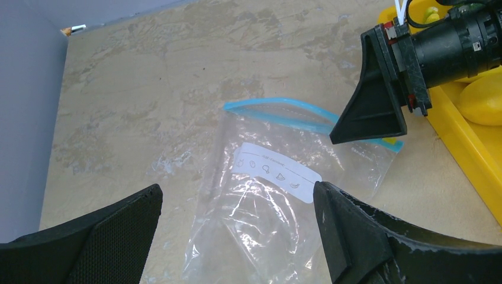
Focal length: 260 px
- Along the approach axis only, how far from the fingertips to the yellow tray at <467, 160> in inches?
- Roughly 4.0 inches.
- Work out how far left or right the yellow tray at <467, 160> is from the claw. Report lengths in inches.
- Right: 10.2 inches.
